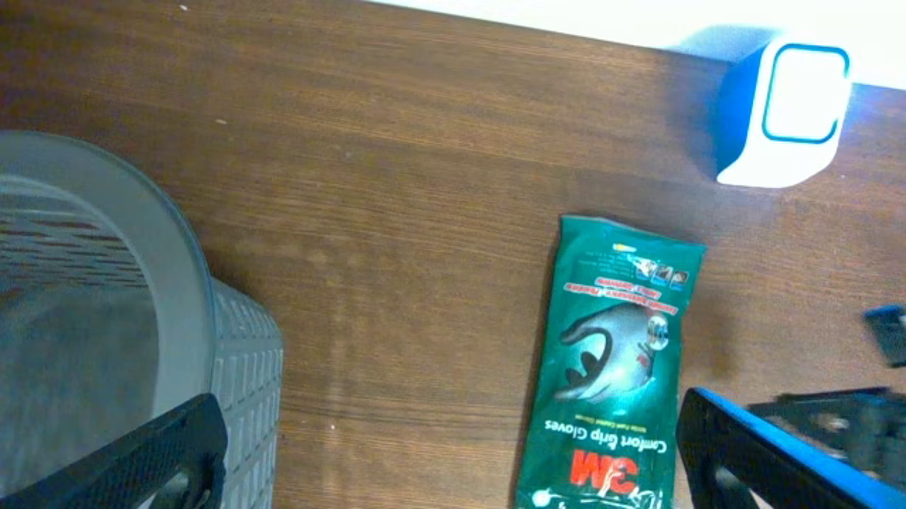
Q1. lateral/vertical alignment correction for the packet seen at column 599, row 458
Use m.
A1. 0.130 right, 0.270 down

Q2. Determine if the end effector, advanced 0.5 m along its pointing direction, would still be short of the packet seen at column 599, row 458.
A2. no

